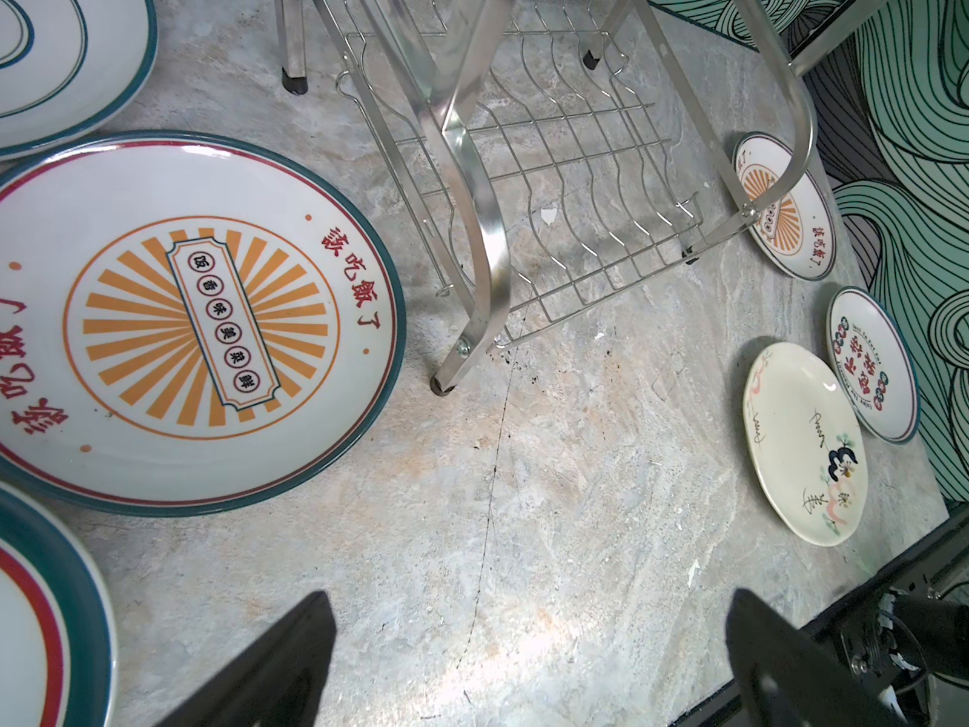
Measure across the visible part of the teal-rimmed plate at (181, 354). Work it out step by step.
True size ≈ 19.9 cm
Opposite edges: (181, 132), (181, 514)
Size in the image = 514 - 132 = 382 px
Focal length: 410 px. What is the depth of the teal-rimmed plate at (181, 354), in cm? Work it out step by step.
Distance from the camera = focal length · true size / size in the image = 410 · 19.9 / 382 = 21.4 cm
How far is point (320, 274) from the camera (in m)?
0.264
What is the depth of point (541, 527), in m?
0.295
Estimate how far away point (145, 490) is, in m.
0.193
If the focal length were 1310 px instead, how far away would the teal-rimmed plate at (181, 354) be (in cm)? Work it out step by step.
Distance from the camera = focal length · true size / size in the image = 1310 · 19.9 / 382 = 68.2 cm
